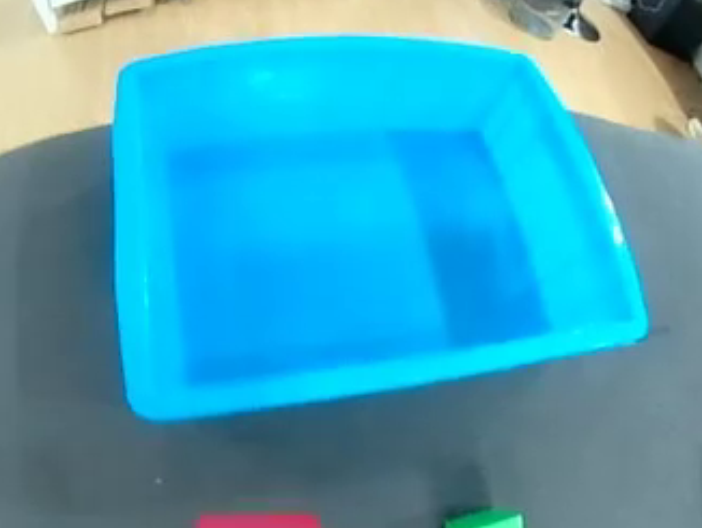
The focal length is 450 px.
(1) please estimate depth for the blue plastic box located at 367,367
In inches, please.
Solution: 5.8 inches
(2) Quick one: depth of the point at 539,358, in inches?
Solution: 6.4 inches
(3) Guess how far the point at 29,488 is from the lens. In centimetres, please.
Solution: 15.9 centimetres
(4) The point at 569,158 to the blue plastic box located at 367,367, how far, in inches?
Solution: 6.4 inches
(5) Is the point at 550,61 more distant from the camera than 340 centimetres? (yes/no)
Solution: no
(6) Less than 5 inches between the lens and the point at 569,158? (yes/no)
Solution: no
